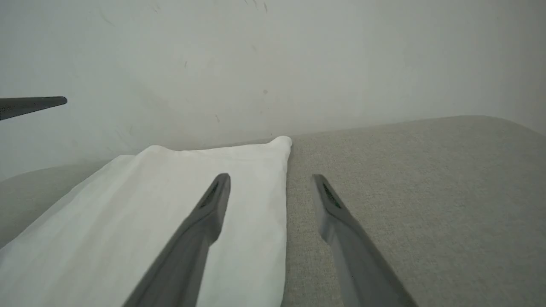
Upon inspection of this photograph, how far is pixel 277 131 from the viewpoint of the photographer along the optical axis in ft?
1.801

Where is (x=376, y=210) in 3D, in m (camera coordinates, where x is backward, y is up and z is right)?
(-0.219, -0.042, 0.108)

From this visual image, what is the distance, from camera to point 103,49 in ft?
1.455

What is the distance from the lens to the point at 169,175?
0.333 metres

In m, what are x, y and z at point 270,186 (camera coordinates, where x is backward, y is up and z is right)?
(-0.269, -0.020, -0.004)

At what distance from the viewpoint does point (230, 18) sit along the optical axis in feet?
1.362

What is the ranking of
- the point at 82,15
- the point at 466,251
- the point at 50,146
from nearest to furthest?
the point at 466,251
the point at 82,15
the point at 50,146

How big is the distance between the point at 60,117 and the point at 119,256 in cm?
57.0

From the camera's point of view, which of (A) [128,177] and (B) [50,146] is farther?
(B) [50,146]

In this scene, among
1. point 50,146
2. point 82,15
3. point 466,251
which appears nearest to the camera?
point 466,251

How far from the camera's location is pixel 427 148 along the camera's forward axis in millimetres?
307

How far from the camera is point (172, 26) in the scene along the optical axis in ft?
1.383

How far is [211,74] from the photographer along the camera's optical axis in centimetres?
47.2

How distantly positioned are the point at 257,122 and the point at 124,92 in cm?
32.6

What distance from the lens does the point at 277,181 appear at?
274 mm

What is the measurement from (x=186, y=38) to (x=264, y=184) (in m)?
0.378

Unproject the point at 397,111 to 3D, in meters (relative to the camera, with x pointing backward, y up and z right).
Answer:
(-0.517, 0.146, 0.309)

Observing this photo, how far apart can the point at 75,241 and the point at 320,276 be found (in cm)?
27.3

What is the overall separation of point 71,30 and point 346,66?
1.968ft

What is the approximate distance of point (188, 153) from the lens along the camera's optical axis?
0.394m

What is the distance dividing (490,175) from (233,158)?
1.127 ft

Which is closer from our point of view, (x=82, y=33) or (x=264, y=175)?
(x=264, y=175)

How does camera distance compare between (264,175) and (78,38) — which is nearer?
(264,175)
